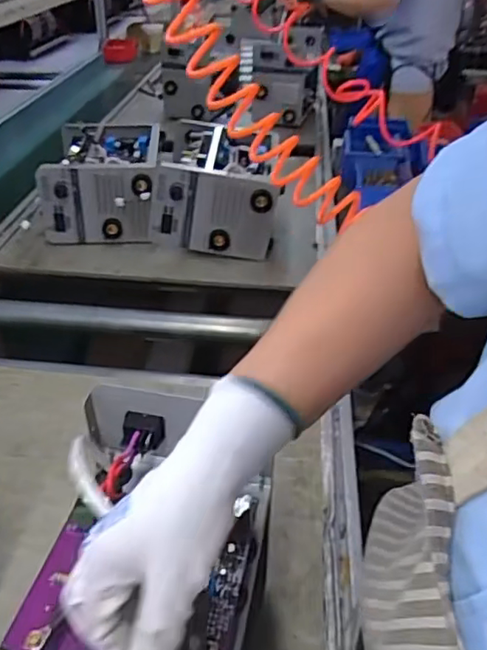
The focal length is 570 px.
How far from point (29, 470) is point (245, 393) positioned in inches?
17.48

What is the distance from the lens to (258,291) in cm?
103.2

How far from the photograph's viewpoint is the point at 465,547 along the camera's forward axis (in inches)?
8.64

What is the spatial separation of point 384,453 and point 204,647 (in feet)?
2.681

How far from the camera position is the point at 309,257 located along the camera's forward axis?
110.1 cm

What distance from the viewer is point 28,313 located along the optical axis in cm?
93.9

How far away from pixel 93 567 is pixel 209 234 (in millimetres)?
790

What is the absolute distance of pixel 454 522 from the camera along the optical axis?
0.225 meters

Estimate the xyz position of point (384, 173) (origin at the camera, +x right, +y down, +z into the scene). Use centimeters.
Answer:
(29.9, -32.9, 124.7)

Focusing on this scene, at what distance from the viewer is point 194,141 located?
114.5 centimetres

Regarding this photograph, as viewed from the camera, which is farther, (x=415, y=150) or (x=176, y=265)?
(x=415, y=150)

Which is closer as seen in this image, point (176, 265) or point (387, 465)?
point (176, 265)

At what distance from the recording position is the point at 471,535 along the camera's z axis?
219 millimetres

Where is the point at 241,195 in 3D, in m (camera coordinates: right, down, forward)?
(-0.007, -0.231, 1.009)

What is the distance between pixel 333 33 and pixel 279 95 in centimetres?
110.7

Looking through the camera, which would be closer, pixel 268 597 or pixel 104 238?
pixel 268 597

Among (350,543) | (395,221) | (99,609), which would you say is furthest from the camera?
(350,543)

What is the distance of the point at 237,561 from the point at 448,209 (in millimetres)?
263

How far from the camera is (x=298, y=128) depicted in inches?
68.39

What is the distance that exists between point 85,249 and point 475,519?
96.9 cm

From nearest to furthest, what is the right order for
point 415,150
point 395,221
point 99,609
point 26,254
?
point 99,609, point 395,221, point 26,254, point 415,150

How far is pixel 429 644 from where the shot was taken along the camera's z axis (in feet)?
1.080

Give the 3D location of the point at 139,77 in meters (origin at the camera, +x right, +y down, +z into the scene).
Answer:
(-0.412, -0.964, 2.183)
